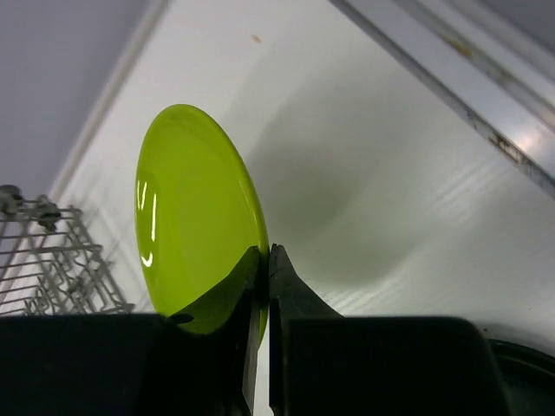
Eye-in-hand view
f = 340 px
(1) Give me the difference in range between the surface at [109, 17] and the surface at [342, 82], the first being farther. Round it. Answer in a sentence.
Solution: How much farther the surface at [109, 17] is than the surface at [342, 82] from the camera: 0.11 m.
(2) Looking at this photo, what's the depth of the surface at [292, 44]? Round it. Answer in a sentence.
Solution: The camera's distance to the surface at [292, 44] comes out to 0.27 m.
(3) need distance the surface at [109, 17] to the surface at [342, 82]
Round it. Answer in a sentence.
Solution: The estimated distance from the surface at [342, 82] to the surface at [109, 17] is 0.28 m.
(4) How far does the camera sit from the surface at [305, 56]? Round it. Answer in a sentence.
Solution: The estimated depth of the surface at [305, 56] from the camera is 0.26 m.
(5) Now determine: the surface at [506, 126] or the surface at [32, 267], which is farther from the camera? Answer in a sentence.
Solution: From the camera's viewpoint, the farther of the surface at [506, 126] and the surface at [32, 267] is the surface at [32, 267].
